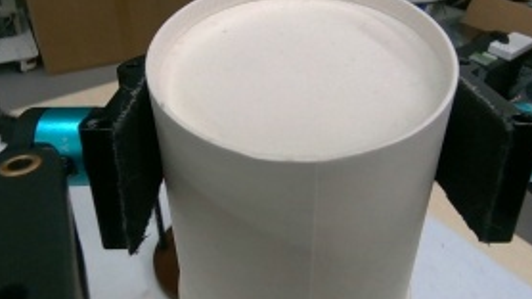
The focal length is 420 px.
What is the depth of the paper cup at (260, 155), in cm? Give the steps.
True size ≈ 5.0 cm
Edges: (163, 155), (437, 155)
Apparent size = 437 − 163 = 274 px
Depth = focal length × true size / apparent size = 420 × 5.0 / 274 = 7.7 cm
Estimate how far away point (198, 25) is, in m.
0.097
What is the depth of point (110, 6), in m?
1.909
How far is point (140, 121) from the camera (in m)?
0.084
